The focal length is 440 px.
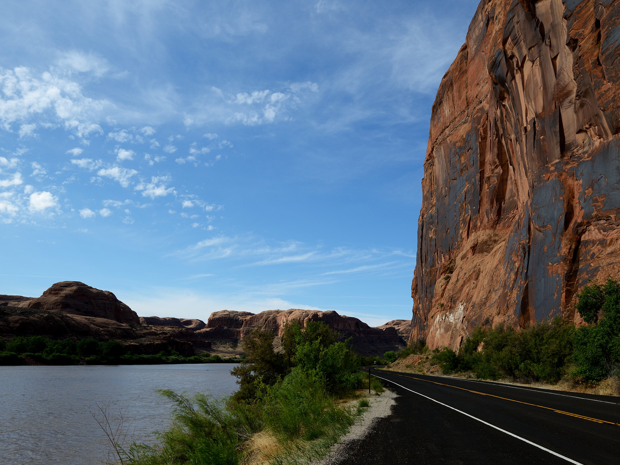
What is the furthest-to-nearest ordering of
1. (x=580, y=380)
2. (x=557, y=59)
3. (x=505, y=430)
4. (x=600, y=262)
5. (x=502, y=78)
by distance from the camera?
(x=502, y=78)
(x=557, y=59)
(x=600, y=262)
(x=580, y=380)
(x=505, y=430)

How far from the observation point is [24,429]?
740 inches

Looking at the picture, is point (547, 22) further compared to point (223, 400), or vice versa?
point (547, 22)

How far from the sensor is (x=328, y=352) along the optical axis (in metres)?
22.5

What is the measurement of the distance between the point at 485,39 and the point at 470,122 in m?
11.2

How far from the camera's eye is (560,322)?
31.3 metres

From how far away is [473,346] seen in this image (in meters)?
44.7

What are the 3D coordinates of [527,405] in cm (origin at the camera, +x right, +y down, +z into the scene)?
(771, 614, 1525)

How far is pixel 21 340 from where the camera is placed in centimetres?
7822

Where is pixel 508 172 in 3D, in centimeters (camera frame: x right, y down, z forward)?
(2537, -756, 5544)

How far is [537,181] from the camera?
39465mm

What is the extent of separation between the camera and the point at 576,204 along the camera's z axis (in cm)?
3449

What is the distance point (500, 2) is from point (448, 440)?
56081 millimetres

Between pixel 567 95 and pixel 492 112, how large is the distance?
19.9 meters

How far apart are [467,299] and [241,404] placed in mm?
44261

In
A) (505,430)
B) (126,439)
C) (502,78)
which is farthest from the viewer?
(502,78)

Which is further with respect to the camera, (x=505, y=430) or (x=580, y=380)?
(x=580, y=380)

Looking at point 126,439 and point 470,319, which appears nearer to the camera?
point 126,439

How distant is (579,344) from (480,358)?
16368 millimetres

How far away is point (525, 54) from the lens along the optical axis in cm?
4203

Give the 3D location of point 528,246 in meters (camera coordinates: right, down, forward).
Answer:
(20.48, 1.31, 40.51)

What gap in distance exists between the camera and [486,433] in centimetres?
1011

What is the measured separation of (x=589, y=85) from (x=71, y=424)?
4049 cm
